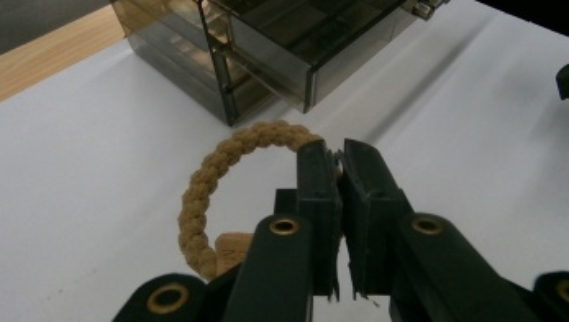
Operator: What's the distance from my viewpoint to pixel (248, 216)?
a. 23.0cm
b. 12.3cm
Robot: a
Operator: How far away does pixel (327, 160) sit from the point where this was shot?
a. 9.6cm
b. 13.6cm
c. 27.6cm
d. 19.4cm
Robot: a
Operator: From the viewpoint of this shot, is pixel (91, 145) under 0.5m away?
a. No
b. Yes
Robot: b
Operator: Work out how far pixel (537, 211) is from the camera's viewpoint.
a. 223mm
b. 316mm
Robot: a
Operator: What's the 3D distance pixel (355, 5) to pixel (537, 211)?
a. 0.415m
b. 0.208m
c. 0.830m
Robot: b
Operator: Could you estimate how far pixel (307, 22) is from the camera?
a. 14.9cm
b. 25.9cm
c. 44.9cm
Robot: b
